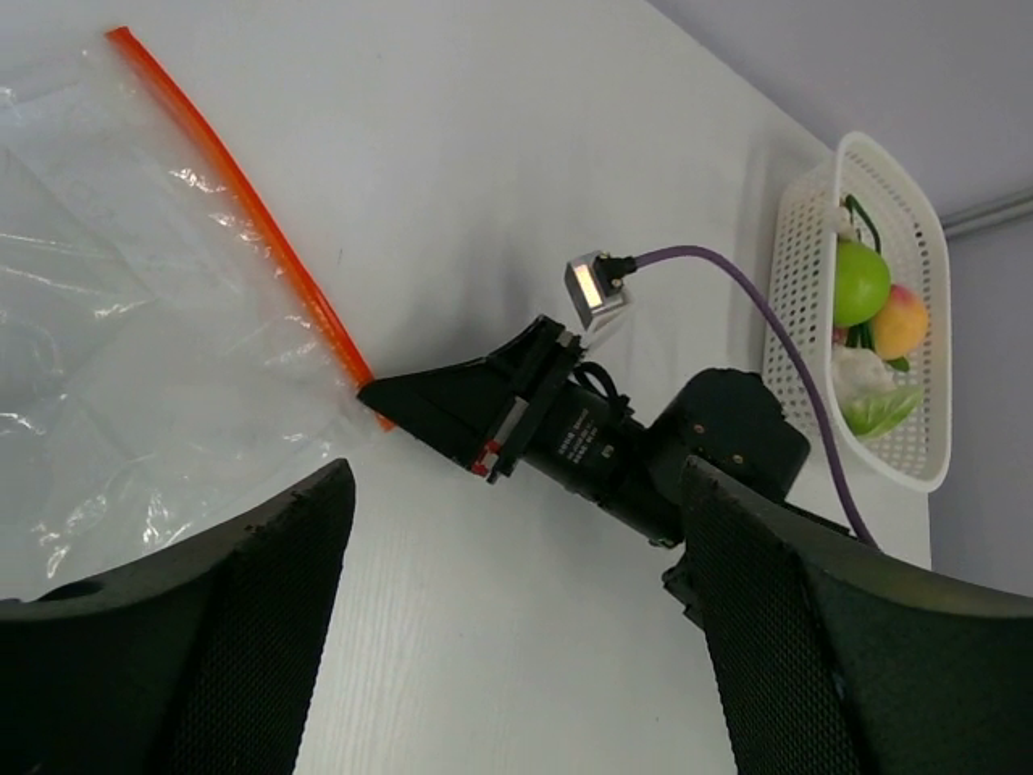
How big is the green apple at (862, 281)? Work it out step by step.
True span ≈ 7.2 cm
Edges: (860, 323), (865, 246)
Span in the image = √((865 - 860)² + (323 - 246)²) = 77 px
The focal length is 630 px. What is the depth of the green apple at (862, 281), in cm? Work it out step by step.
Distance from the camera = focal length × true span / span in the image = 630 × 7.2 / 77 = 58.9 cm
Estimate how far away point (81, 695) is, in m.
0.058
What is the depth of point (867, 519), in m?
0.695
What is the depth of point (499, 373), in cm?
35.1
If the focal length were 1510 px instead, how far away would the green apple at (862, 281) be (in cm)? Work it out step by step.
Distance from the camera = focal length × true span / span in the image = 1510 × 7.2 / 77 = 141.2 cm
